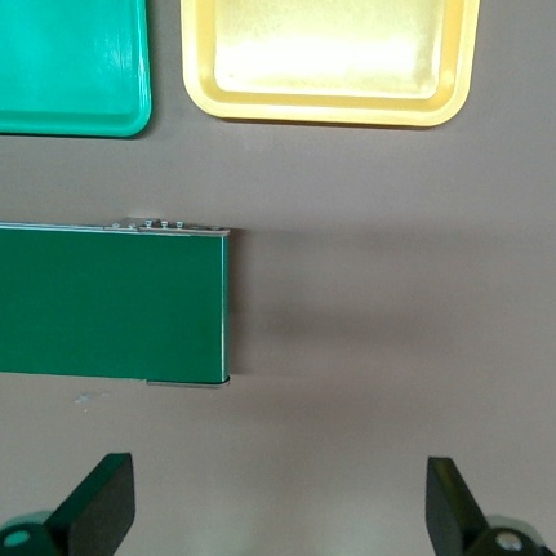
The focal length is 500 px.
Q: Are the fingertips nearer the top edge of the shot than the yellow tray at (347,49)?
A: No.
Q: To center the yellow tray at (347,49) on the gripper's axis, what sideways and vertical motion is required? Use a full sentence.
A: To center the yellow tray at (347,49) on the tool axis, the gripper moves 4.2 cm to the right and 24.9 cm up.
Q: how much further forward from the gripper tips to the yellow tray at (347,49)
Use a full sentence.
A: Counting only the direction the gripper points, the yellow tray at (347,49) is ahead of the jaw tips by 34.2 cm.
